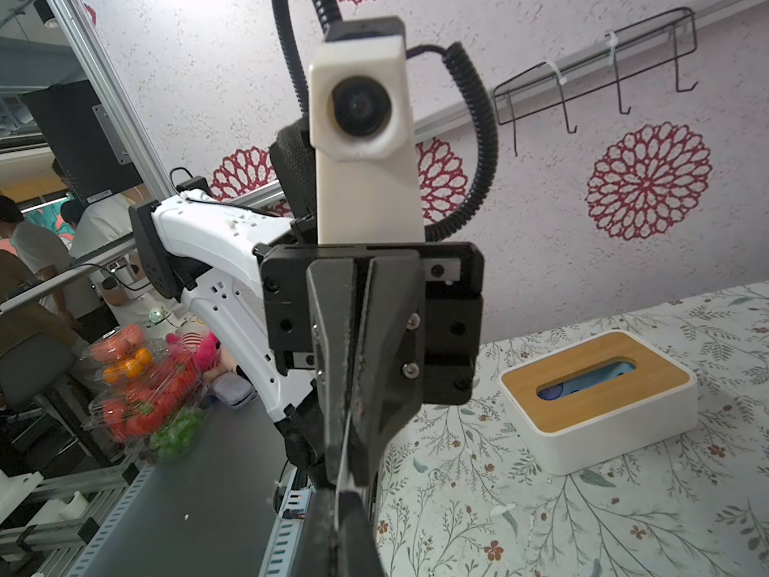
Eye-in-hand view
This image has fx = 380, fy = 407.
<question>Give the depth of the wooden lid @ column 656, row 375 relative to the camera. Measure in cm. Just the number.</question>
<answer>43.0</answer>
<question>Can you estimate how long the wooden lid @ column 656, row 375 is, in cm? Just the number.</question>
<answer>17.0</answer>
